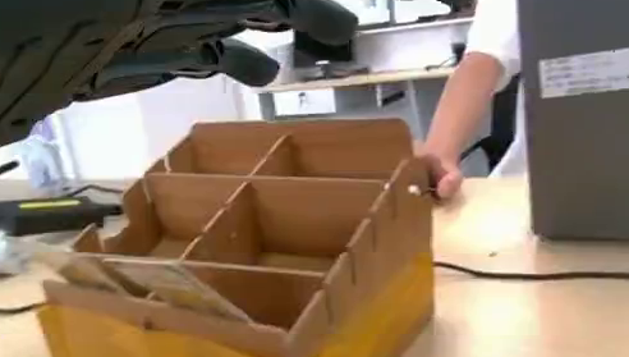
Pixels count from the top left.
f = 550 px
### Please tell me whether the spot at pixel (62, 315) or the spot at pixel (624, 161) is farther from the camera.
spot at pixel (624, 161)

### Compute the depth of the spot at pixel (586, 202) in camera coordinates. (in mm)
424

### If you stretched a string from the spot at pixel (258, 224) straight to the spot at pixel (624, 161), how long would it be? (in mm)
275

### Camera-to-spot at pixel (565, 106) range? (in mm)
407

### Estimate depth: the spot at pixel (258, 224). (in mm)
368

